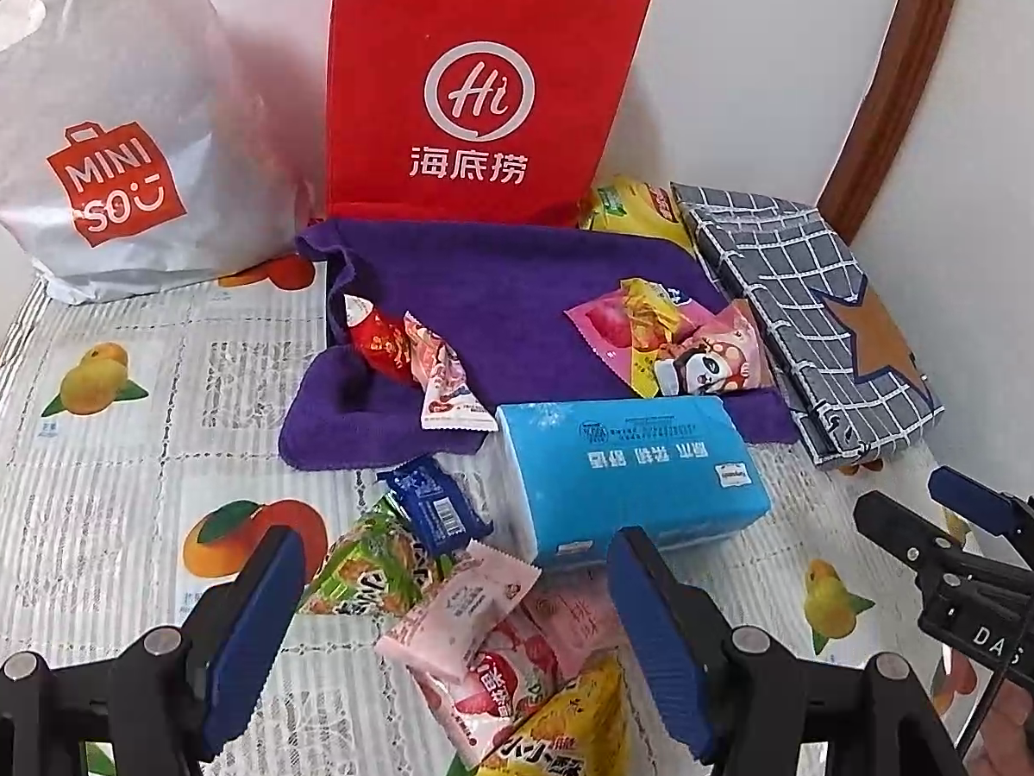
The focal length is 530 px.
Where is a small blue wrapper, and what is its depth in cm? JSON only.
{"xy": [435, 502], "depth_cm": 27.8}
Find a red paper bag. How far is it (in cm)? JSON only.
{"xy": [479, 84], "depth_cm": 34.6}
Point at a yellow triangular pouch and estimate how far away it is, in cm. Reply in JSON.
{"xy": [565, 735], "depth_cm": 19.0}
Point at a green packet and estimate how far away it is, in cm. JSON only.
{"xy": [371, 571], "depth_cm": 22.6}
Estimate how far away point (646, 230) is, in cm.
48.4
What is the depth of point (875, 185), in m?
0.53
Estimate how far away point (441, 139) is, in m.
0.38
